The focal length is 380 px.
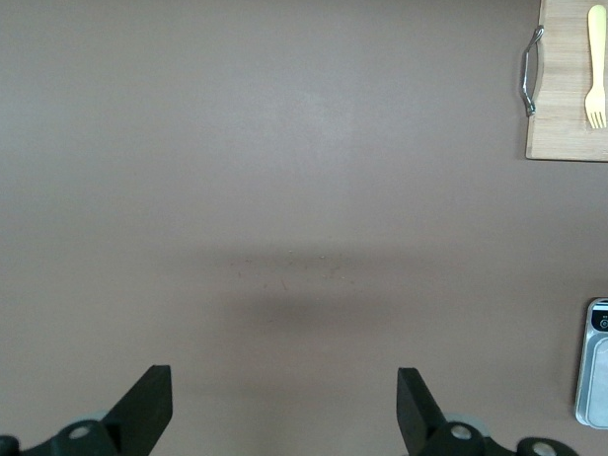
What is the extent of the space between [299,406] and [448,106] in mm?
510

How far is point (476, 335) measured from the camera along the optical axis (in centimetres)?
58.1

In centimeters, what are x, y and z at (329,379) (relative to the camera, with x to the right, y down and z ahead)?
(4.0, 23.9, 60.0)

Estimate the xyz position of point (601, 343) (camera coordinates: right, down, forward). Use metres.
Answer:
(0.434, 0.169, 0.544)

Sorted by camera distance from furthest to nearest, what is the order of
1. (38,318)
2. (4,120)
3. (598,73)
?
(38,318)
(4,120)
(598,73)

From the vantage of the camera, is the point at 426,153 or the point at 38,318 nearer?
the point at 426,153

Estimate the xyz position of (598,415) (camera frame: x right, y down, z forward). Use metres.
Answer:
(0.439, 0.278, 0.556)

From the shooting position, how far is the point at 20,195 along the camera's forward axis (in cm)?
57.8

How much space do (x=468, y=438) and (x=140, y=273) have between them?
22.47 inches

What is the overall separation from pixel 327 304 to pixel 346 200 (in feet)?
0.53

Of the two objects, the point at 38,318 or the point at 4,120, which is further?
the point at 38,318

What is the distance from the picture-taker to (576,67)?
516mm

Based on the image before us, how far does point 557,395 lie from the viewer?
589 mm

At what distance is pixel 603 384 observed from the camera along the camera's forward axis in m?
0.55

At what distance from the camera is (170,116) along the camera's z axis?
554 millimetres

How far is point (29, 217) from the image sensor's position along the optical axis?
582 millimetres

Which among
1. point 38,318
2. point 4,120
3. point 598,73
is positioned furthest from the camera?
point 38,318

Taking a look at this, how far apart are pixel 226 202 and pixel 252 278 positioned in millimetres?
121

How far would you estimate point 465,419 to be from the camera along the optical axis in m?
0.60

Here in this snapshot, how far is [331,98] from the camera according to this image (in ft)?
1.78

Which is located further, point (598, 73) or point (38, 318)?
point (38, 318)

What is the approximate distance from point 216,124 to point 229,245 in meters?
0.18

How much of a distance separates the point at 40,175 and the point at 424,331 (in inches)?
24.64
